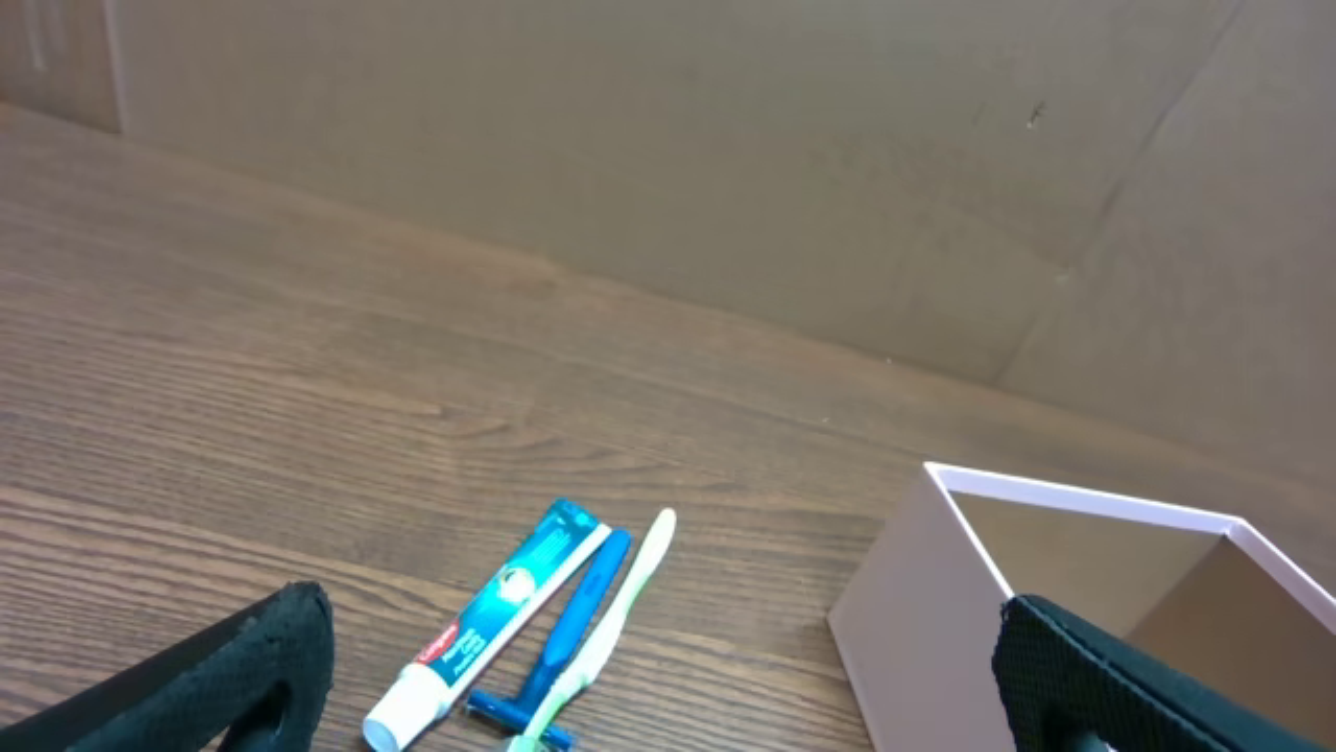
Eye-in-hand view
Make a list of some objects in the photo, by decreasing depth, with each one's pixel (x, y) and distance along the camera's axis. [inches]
- toothpaste tube: [566, 535]; 12.4 in
- white box: [915, 629]; 10.7 in
- blue razor: [564, 640]; 10.5 in
- green toothbrush: [589, 663]; 10.4 in

